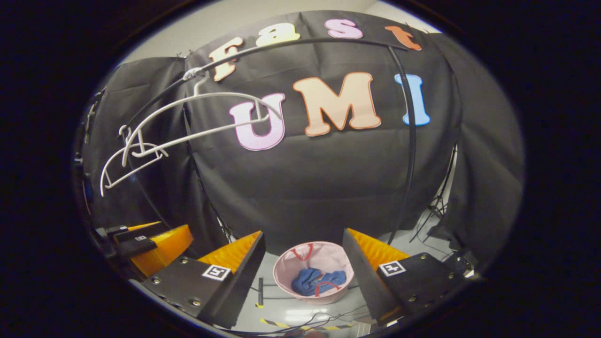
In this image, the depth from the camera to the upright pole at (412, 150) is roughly 11.8 inches.
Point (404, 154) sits 23.2 inches from the camera.
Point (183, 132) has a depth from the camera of 27.8 inches.
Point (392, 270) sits 2.4 inches from the camera.
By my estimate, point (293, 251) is 26.2 inches from the camera.
